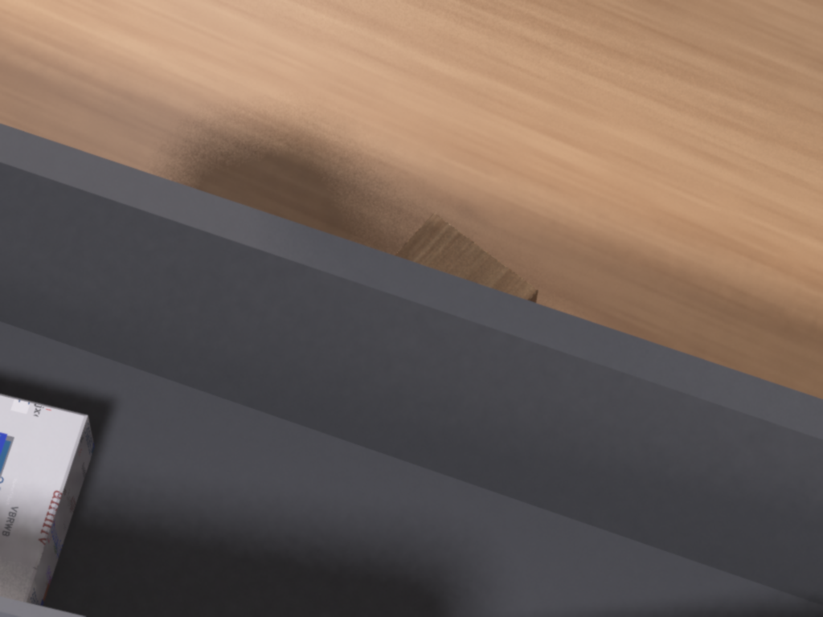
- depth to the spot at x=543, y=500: 807 mm.
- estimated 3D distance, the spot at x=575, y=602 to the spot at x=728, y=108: 186 mm.
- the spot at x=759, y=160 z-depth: 871 mm.
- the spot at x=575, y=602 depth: 800 mm.
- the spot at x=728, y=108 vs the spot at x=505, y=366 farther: The spot at x=728, y=108.
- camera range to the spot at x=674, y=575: 805 mm.
